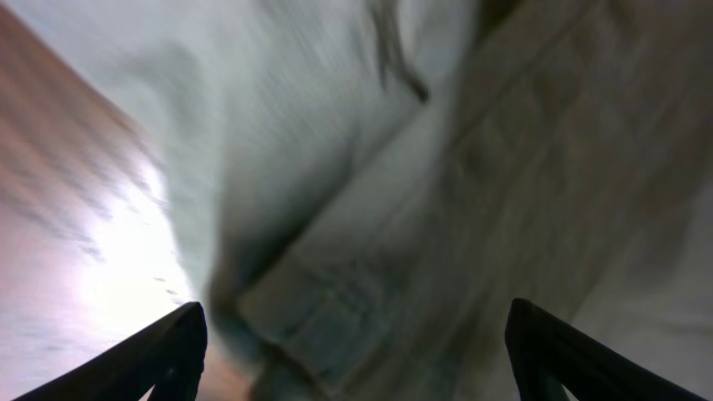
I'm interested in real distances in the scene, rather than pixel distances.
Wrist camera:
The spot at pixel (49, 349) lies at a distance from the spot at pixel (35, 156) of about 0.065 meters.
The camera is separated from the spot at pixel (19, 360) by 0.121 meters.
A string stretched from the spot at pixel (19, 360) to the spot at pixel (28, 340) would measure 0.008 meters.
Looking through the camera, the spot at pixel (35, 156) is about 0.107 meters away.
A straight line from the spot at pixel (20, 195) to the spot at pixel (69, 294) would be 0.035 meters long.
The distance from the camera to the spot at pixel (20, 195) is 0.110 meters.
